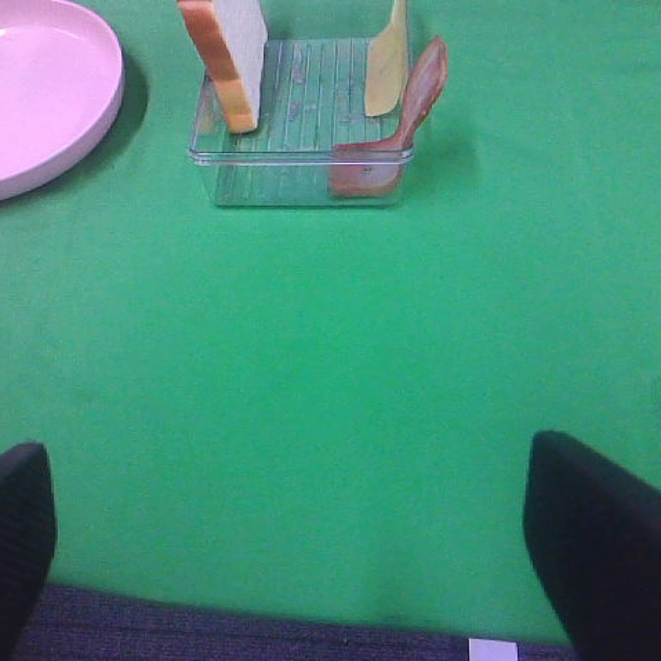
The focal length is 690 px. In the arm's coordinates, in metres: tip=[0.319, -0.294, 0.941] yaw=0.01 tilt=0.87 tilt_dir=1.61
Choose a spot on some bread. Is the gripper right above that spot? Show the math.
Bread: pixel (225, 28)
Going straight down, the gripper lands at: (291, 608)
Error right in the image ≈ -0.035 m
Error up in the image ≈ 0.318 m
Image right, in the arm's axes = (cos(yaw), sin(yaw)) = (cos(0.01), sin(0.01)) = (1.000, 0.010)
Image up, in the arm's axes = (-sin(yaw), cos(yaw)) = (-0.010, 1.000)
Move = error right · image right + error up · image up = -0.035 · (1.000, 0.010) + 0.318 · (-0.010, 1.000) = (-0.038, 0.318) m
Target = tip + move = (0.319, -0.294) + (-0.038, 0.318) = (0.281, 0.024) m
Distance to move = √((-0.038)² + 0.318²) = 0.320 m
Lined up (within 0.02 m)? 0.320 ≥ 0.02, so no
